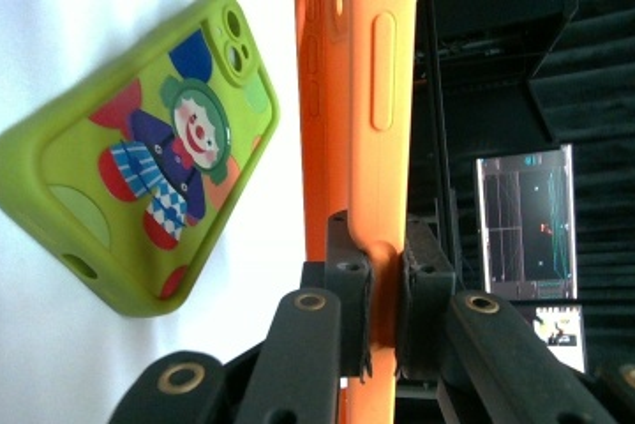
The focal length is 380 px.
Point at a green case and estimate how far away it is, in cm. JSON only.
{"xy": [120, 170], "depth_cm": 12.3}
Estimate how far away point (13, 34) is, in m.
0.105
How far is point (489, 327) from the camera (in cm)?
6.2
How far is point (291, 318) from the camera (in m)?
0.064
